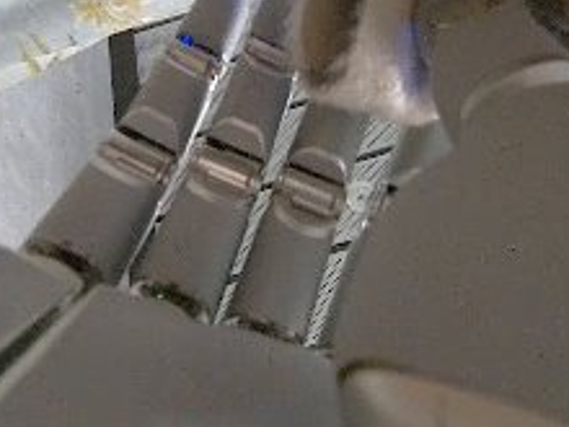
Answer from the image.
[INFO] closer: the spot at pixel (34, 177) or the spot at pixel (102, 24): The spot at pixel (102, 24).
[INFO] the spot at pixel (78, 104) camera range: 1.390 m.
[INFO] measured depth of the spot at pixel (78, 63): 1.448 m.
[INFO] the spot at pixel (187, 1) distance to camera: 0.739 m.
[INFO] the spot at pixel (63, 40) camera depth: 0.761 m.
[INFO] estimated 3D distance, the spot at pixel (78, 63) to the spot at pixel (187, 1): 0.814 m.
